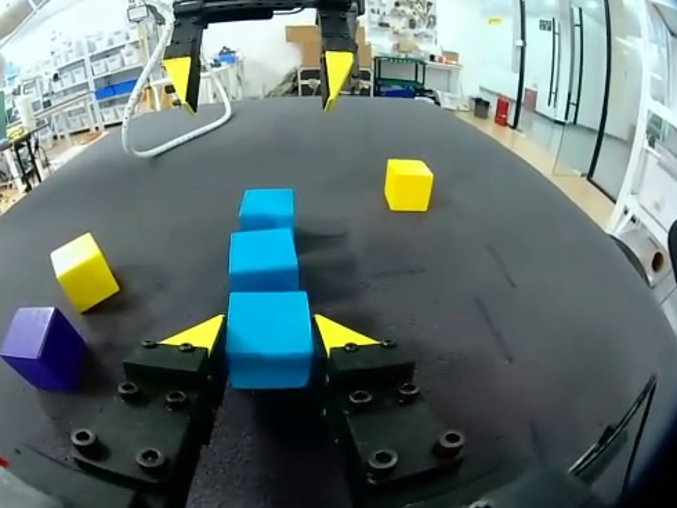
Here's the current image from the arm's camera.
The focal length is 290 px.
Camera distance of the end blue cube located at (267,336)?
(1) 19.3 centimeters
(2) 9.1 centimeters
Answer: 2
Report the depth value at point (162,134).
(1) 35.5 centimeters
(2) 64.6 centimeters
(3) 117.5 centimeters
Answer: 1
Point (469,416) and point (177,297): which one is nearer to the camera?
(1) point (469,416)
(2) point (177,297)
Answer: 1
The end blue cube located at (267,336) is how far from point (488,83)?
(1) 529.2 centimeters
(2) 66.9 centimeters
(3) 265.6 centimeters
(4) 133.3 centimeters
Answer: 1
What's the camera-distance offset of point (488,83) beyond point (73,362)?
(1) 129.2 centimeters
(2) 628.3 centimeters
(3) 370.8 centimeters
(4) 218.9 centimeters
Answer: 3
